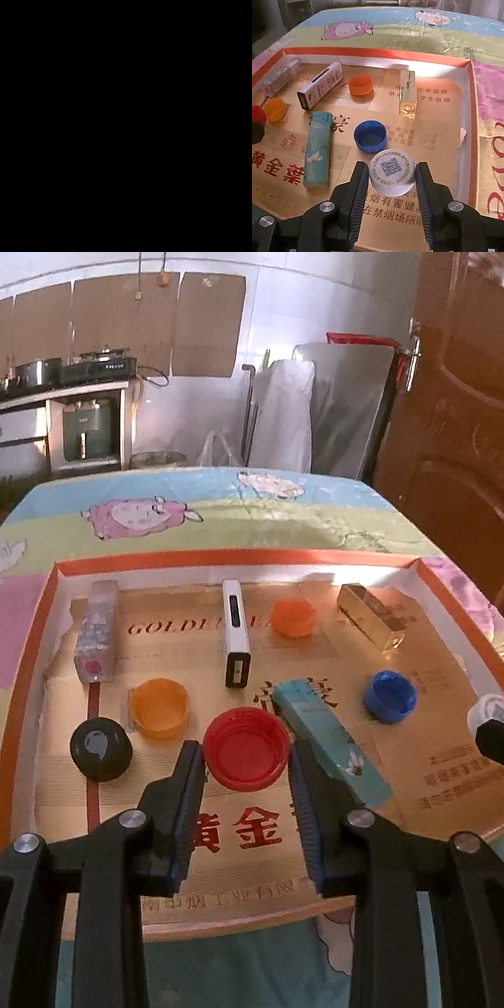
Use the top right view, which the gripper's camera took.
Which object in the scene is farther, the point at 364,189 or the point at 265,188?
the point at 265,188

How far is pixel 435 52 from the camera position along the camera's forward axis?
306 mm

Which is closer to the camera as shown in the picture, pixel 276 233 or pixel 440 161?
pixel 276 233

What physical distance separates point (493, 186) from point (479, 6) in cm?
132.7

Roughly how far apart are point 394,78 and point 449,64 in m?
0.073

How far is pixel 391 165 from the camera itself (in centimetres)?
12.3

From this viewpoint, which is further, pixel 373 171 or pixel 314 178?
pixel 314 178

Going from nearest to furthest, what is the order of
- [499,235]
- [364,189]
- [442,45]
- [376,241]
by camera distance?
[499,235]
[364,189]
[376,241]
[442,45]

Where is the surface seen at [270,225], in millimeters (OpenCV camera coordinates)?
(-43, 40, 66)

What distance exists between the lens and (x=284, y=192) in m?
0.170

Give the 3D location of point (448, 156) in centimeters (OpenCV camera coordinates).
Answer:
(6.4, 2.9, 17.8)

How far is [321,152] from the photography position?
0.180 meters

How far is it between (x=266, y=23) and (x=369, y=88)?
2.964 metres

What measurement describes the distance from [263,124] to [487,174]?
0.206 metres

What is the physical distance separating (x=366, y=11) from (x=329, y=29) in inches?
5.14

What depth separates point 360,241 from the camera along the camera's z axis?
14.0 centimetres

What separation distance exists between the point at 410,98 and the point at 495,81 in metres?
0.144

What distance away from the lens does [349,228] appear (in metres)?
0.073

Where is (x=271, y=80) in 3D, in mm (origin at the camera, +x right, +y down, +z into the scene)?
(-147, -60, 248)

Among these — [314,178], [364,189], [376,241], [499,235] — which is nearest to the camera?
[499,235]

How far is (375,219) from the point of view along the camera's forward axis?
5.92 inches

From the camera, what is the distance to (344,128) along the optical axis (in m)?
0.210

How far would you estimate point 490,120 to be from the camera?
0.673 ft
